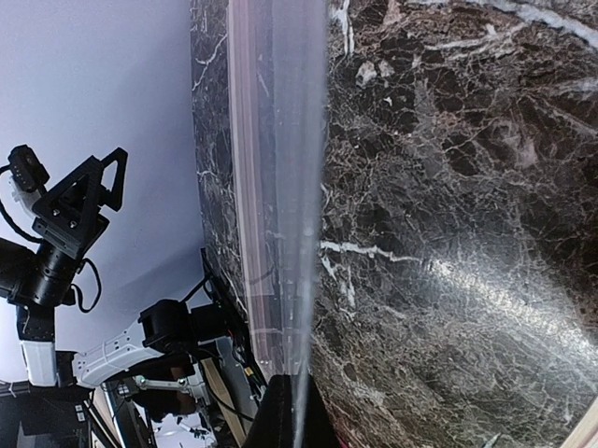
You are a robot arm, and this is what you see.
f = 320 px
How much further away from here is the point at (193, 27) than the point at (537, 130) (cm)?
39.6 centimeters

Which sits closer to the camera, the point at (223, 249) or the point at (160, 175), in this frame?
the point at (223, 249)

What is the depth value of the point at (220, 226) (cm)?
50.2 centimeters

How distant is the point at (537, 130) from the point at (223, 249) (cm)?
47.0 centimeters

